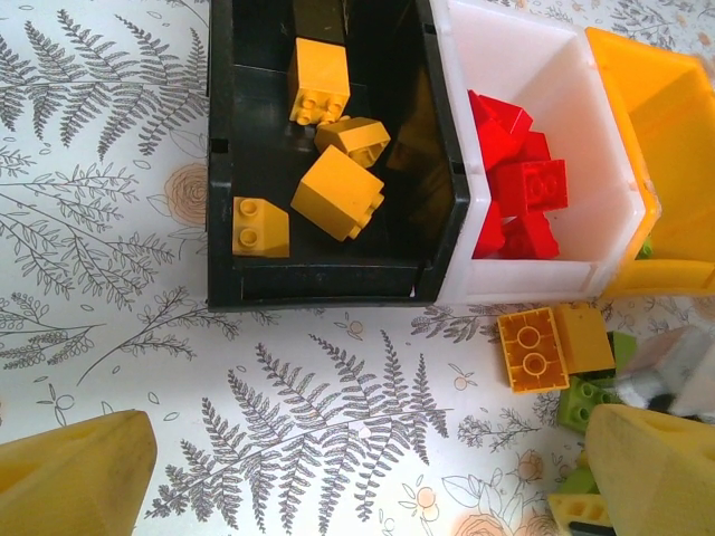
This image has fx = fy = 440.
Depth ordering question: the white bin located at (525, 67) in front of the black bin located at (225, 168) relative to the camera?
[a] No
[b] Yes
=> [a] No
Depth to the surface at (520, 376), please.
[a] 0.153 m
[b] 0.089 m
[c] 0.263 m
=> [c] 0.263 m
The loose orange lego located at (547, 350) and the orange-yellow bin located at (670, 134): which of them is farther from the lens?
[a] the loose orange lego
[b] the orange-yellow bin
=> [b] the orange-yellow bin
